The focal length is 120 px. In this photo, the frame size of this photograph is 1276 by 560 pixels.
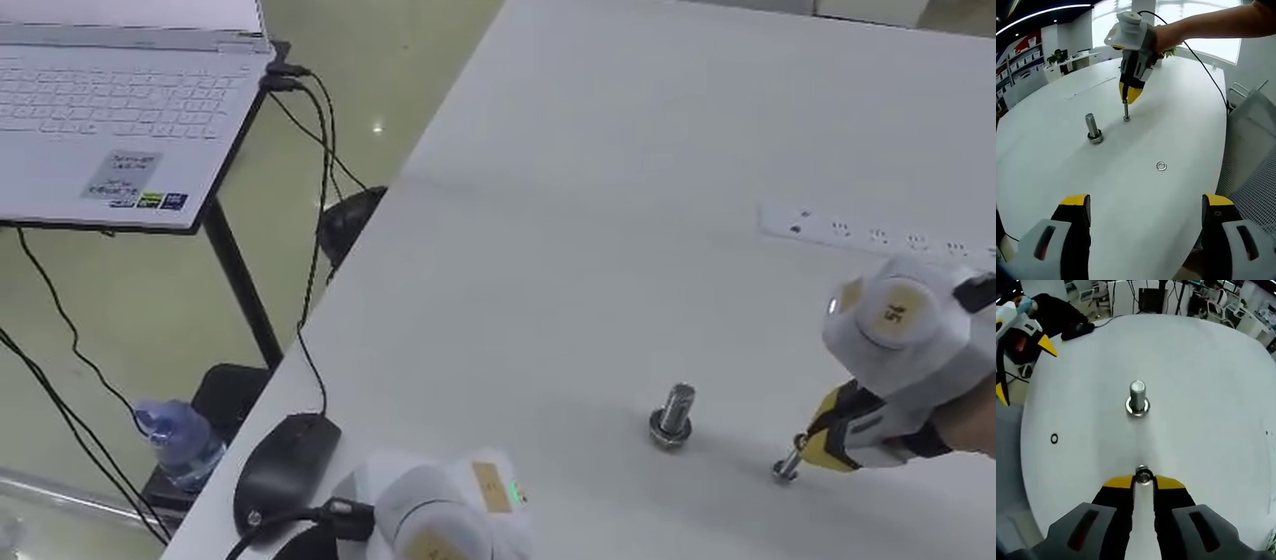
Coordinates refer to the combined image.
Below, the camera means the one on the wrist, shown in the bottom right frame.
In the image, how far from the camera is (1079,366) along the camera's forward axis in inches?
9.24

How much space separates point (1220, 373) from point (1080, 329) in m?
0.39

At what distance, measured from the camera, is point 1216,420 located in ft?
0.62

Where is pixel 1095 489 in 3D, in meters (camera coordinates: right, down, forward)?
(-0.063, 0.104, 0.159)

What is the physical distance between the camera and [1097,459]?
17.4 cm

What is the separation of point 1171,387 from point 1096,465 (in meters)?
0.18

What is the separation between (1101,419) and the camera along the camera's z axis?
0.20 m

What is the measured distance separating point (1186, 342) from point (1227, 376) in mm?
134

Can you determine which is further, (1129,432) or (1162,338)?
(1162,338)

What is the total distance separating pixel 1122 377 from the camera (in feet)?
0.72

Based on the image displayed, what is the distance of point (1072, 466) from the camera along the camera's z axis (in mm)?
170

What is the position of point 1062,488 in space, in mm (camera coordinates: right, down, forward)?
(-125, 114, 157)

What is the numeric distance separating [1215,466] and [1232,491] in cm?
7.1

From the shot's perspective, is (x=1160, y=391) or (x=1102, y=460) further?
(x=1160, y=391)

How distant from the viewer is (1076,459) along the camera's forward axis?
17.4cm

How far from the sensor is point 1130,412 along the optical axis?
7.17 inches

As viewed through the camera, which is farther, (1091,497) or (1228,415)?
(1228,415)
